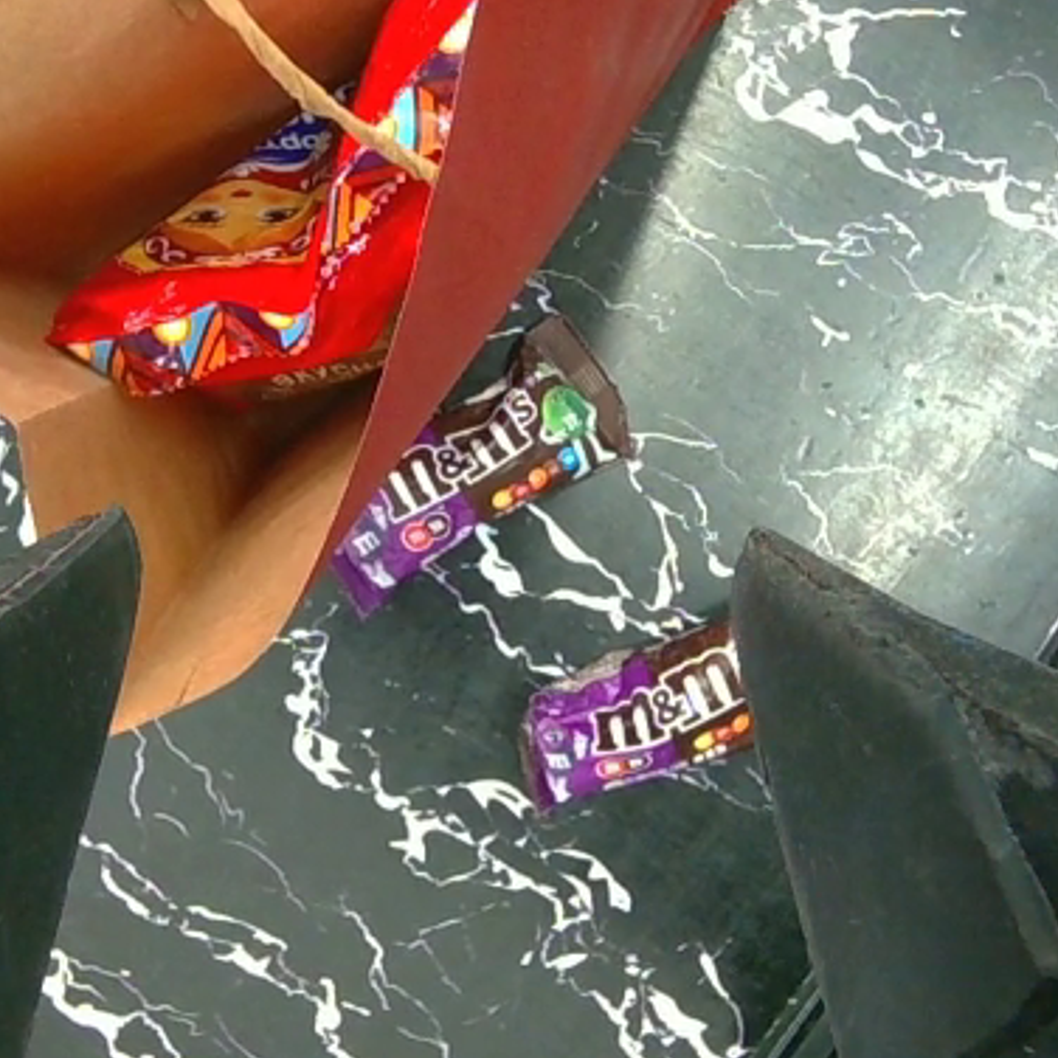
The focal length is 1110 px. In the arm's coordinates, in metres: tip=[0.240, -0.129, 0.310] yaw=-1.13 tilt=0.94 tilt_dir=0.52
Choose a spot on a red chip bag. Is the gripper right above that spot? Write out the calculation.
Red chip bag: pixel (271, 282)
Spot straight below the gripper: (524, 503)
Error right in the image ≈ -0.051 m
Error up in the image ≈ 0.056 m
Image right, in the arm's axes = (cos(yaw), sin(yaw)) = (cos(-1.13), sin(-1.13)) = (0.427, -0.904)
Image up, in the arm's axes = (-sin(yaw), cos(yaw)) = (0.904, 0.427)
Move = error right × image right + error up × image up = -0.051 × (0.427, -0.904) + 0.056 × (0.904, 0.427) = (0.029, 0.070) m
Goal = tip + move = (0.240, -0.129) + (0.029, 0.070) = (0.269, -0.059) m
Length of the move = √(0.029² + 0.070²) = 0.076 m
Lined up (within 0.02 m)? 0.076 ≥ 0.02, so no
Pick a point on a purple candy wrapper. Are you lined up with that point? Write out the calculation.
Purple candy wrapper: pixel (659, 710)
Spot straight below the gripper: (524, 503)
Error right in the image ≈ 0.051 m
Error up in the image ≈ -0.076 m
Image right, in the arm's axes = (cos(yaw), sin(yaw)) = (cos(-1.13), sin(-1.13)) = (0.427, -0.904)
Image up, in the arm's axes = (-sin(yaw), cos(yaw)) = (0.904, 0.427)
Move = error right × image right + error up × image up = 0.051 × (0.427, -0.904) + (-0.076) × (0.904, 0.427) = (-0.047, -0.079) m
Goal = tip + move = (0.240, -0.129) + (-0.047, -0.079) = (0.193, -0.208) m
Length of the move = √((-0.047)² + (-0.079)²) = 0.092 m
Lined up (within 0.02 m)? 0.092 ≥ 0.02, so no
